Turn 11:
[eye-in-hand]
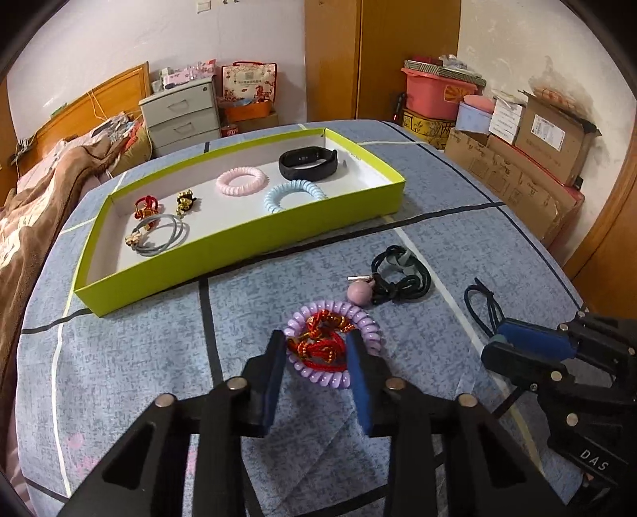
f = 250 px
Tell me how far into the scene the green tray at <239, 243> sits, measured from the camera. 15.5 cm
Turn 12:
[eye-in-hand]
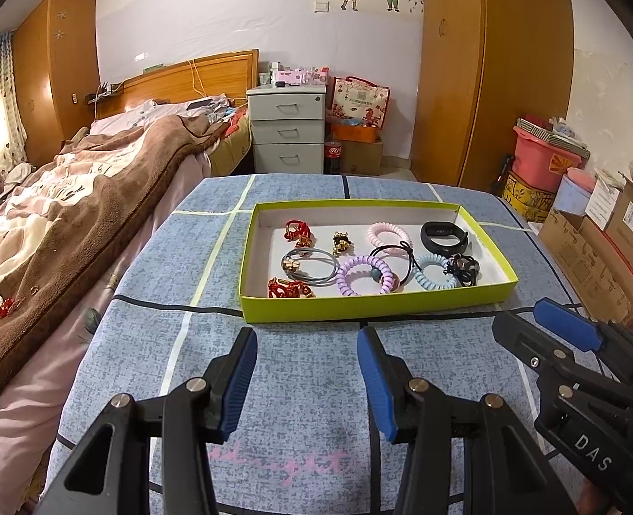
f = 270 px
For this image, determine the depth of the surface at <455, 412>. 6.5 cm
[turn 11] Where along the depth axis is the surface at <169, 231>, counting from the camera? 19.3 cm
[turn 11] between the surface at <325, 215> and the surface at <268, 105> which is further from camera the surface at <268, 105>
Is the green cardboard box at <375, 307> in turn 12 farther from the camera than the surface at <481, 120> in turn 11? nope
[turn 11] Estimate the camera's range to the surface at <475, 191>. 24.0 cm
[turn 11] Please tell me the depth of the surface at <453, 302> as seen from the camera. 14.9 cm
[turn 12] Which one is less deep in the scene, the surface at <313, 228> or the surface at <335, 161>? the surface at <313, 228>
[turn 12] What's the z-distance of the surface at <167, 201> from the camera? 60.9 cm
